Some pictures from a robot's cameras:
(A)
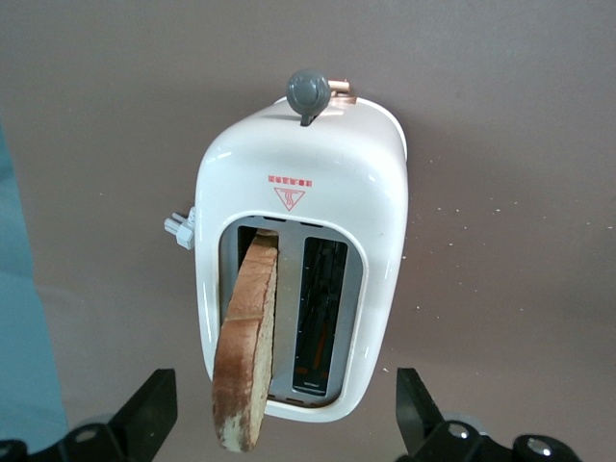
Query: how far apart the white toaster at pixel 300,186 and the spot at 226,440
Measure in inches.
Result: 5.4
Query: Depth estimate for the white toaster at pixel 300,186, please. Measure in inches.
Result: 7.9
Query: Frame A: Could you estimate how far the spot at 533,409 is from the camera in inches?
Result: 17.3
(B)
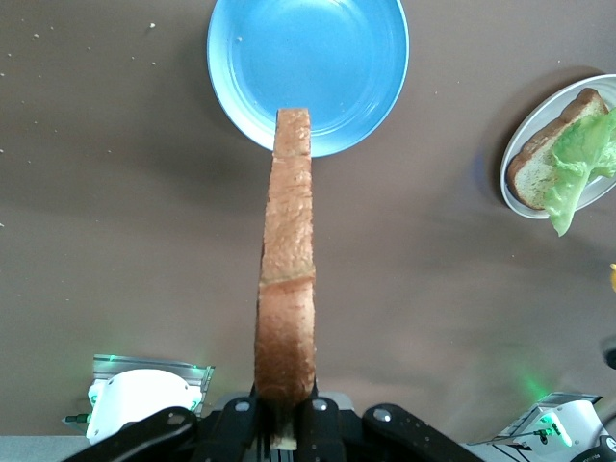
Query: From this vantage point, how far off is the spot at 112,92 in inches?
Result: 14.7
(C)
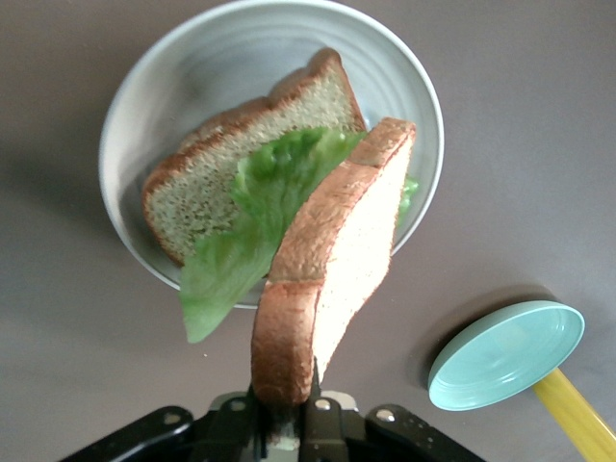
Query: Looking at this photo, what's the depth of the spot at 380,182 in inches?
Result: 5.4
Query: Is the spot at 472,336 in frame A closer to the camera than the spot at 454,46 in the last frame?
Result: no
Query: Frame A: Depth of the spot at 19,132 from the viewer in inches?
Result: 15.9
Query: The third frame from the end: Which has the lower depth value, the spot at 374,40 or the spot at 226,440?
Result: spot at 226,440
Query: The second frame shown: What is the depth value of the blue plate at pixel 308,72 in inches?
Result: 15.2
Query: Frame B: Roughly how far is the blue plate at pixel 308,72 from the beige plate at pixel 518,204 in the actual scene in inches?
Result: 13.4
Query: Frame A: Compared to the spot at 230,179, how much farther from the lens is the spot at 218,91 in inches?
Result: 5.6
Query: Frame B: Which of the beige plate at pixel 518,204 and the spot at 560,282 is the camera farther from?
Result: spot at 560,282
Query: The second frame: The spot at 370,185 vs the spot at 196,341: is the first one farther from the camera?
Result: no
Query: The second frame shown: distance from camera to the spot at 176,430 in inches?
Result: 4.1
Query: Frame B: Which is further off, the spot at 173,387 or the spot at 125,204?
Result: spot at 173,387
